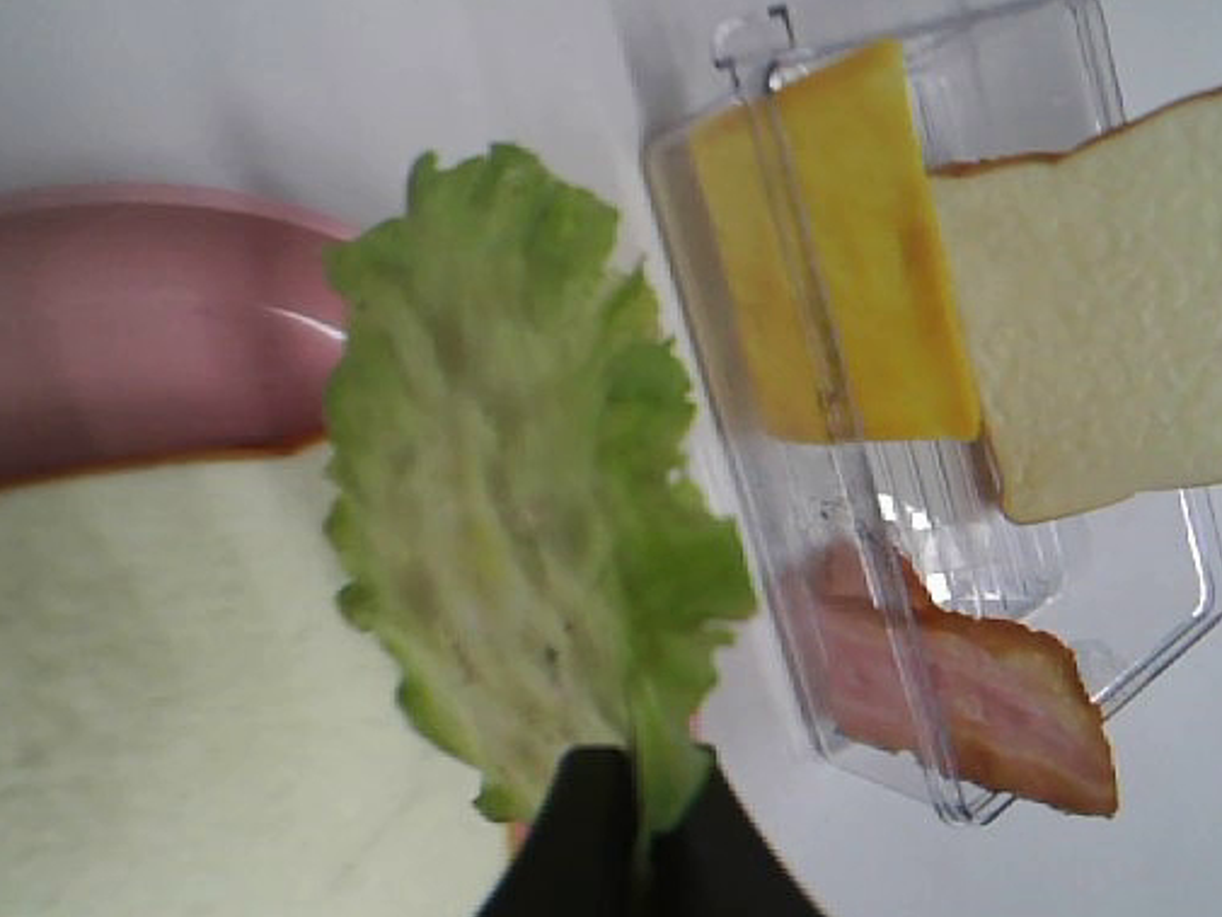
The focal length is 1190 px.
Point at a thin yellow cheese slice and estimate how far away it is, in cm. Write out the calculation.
Pixel: (850, 134)
Endpoints: (792, 83), (871, 439)
Apparent size = √((871 − 792)² + (439 − 83)²) = 365 px
Physical size ≈ 7.7 cm
Depth = focal length × physical size / apparent size = 1190 × 7.7 / 365 = 25.1 cm
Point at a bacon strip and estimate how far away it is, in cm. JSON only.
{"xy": [1027, 727], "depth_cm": 25.6}
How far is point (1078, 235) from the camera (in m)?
0.324
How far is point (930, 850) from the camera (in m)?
0.357
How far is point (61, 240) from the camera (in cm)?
19.4
